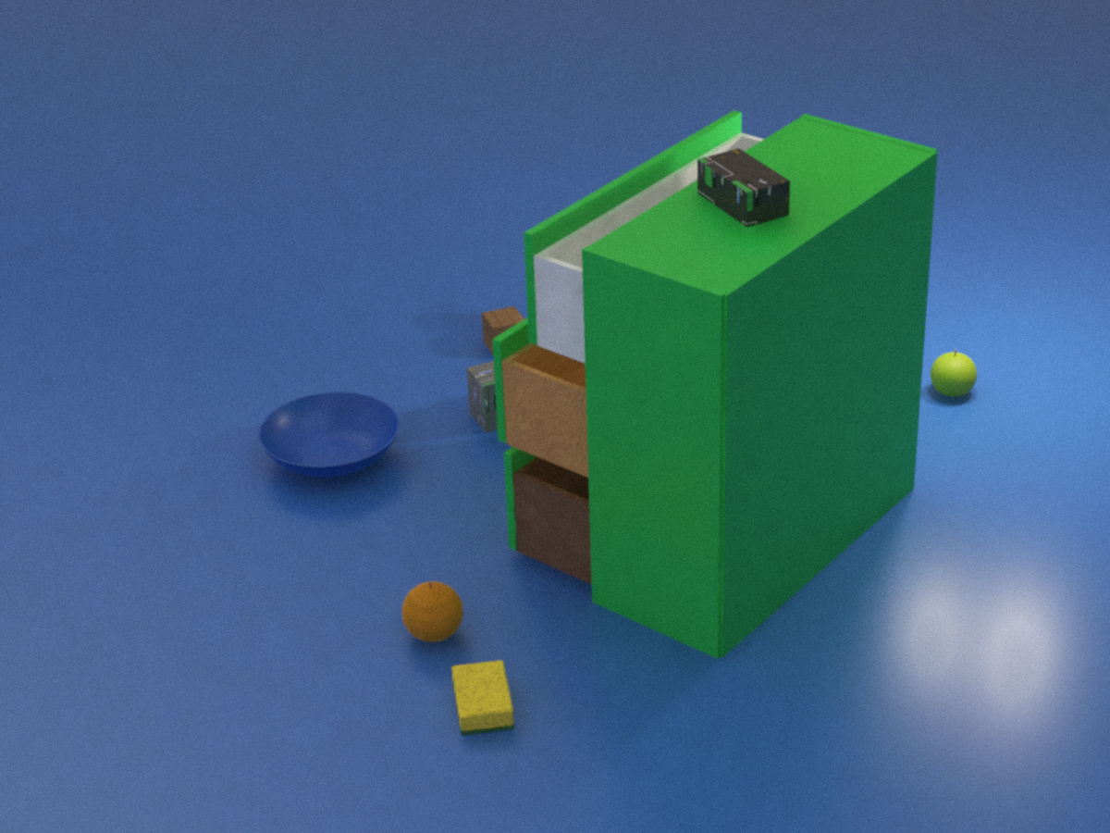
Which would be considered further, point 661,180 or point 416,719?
point 661,180

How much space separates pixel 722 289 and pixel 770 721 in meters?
0.506

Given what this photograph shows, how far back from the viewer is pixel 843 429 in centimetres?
248.7

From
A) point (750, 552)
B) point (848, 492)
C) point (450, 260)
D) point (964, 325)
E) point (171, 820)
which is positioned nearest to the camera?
point (171, 820)

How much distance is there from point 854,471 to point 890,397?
0.345 ft

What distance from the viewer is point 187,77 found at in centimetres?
401.8

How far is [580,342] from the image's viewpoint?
92.91 inches

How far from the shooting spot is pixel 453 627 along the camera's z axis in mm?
2441

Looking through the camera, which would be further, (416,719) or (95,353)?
(95,353)

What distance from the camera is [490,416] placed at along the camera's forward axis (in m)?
2.854

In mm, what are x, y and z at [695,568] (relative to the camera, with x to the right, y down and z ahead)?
(163, 177, 2377)

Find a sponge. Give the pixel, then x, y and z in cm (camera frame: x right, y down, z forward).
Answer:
[483,698], at (-8.2, 32.0, 232.7)

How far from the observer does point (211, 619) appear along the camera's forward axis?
251.9 centimetres

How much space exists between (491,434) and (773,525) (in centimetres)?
57.1

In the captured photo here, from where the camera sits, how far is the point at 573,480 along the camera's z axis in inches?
103.93

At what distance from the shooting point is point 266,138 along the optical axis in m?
3.754

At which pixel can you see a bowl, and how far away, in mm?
[328,433], 2867 mm

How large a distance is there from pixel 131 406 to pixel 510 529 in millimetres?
684

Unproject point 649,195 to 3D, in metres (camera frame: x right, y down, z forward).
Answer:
(0.115, -0.268, 2.483)
